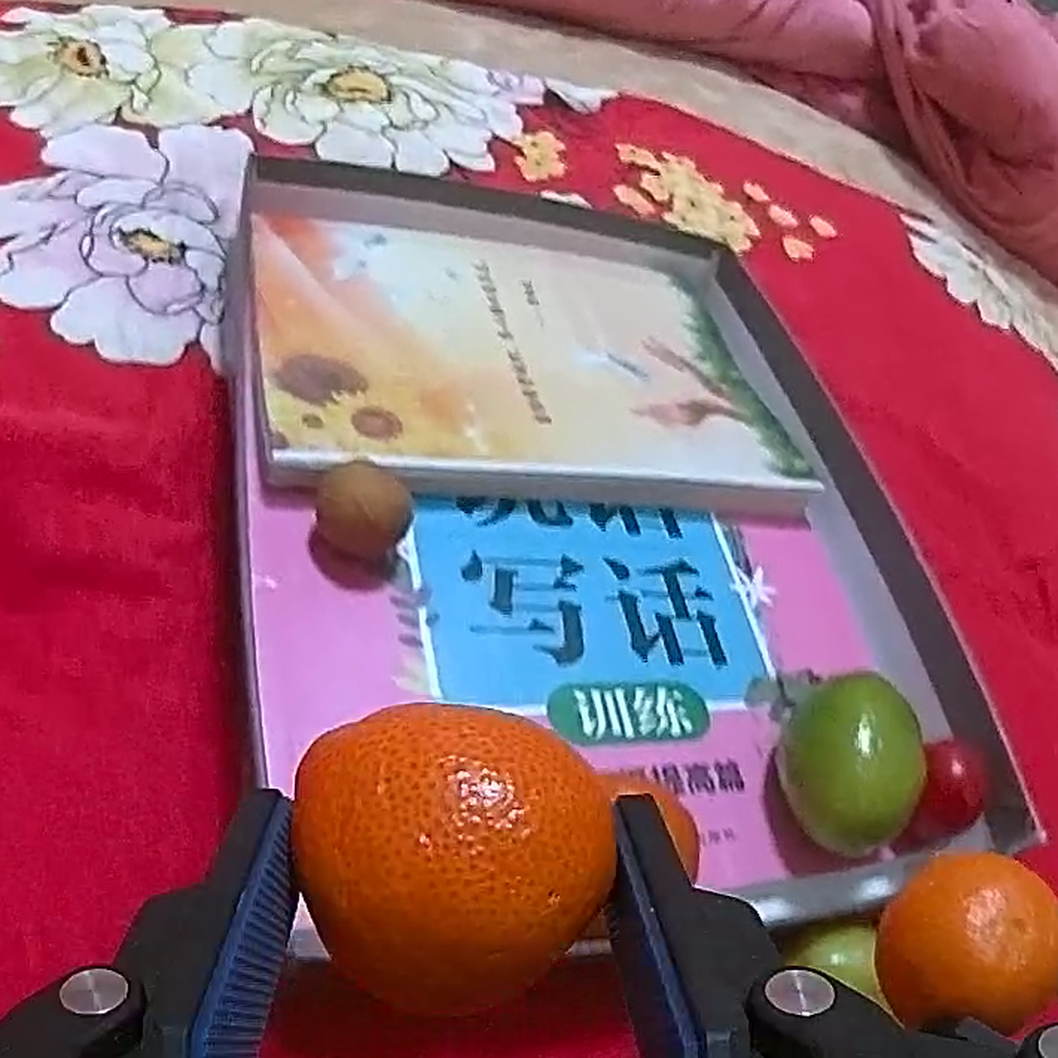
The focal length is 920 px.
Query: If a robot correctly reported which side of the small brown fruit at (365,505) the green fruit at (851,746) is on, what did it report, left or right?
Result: Right.
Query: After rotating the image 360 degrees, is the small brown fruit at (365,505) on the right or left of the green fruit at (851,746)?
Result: Left.
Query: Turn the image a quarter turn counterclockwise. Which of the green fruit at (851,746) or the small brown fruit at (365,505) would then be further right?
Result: The green fruit.
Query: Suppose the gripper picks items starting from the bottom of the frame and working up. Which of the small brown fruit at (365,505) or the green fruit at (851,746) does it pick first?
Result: The green fruit.
